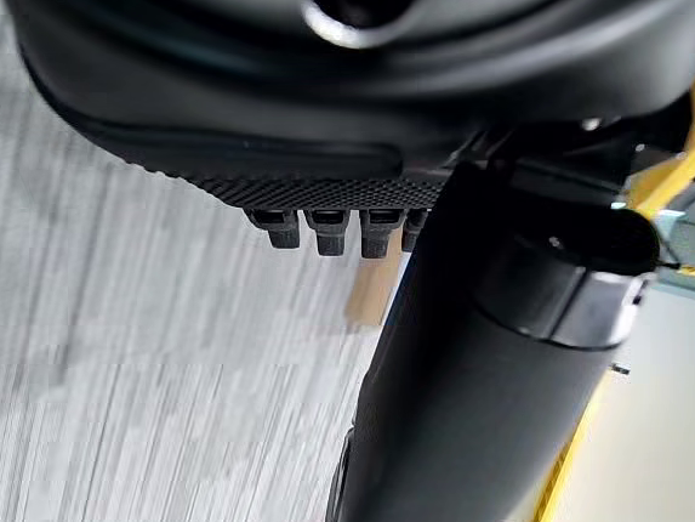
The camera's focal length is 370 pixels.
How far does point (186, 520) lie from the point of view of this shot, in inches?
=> about 46.3 inches
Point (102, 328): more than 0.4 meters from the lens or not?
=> yep
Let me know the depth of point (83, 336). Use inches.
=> about 27.4 inches
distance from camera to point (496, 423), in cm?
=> about 6.8 centimeters
